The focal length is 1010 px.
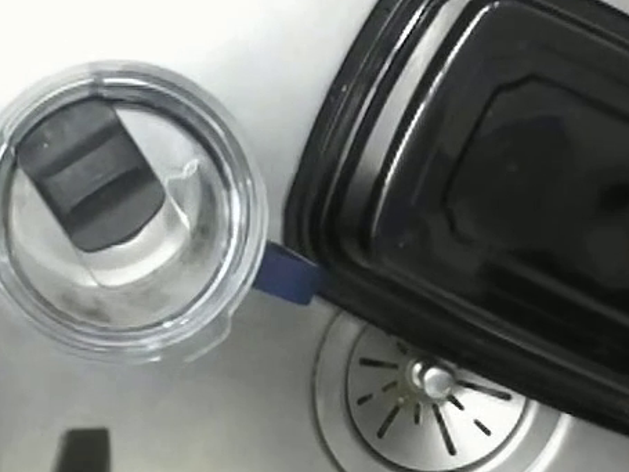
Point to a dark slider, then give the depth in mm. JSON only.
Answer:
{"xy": [90, 173], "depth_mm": 297}

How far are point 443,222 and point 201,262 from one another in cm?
11.0

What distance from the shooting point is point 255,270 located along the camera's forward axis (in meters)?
0.305

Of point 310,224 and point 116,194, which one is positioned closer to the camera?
point 116,194

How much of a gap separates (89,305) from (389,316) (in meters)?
0.151

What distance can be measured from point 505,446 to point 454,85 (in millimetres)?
168

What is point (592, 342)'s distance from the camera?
39.3 centimetres

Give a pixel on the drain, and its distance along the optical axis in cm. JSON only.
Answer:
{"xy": [447, 422], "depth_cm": 44.8}

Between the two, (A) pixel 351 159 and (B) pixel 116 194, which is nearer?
(B) pixel 116 194

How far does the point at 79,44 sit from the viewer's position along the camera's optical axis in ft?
1.279

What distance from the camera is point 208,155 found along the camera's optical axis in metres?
0.306

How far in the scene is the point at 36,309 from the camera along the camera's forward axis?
292 mm

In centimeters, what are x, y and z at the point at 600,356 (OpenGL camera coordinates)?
(10.7, -4.6, -39.4)

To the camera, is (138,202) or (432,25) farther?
(432,25)

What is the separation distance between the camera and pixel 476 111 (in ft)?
1.243

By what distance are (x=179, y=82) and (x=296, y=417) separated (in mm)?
180

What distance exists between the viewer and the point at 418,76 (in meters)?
0.381

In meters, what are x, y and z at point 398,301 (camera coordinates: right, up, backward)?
(0.032, -0.025, -0.395)

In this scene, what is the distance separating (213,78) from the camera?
403mm
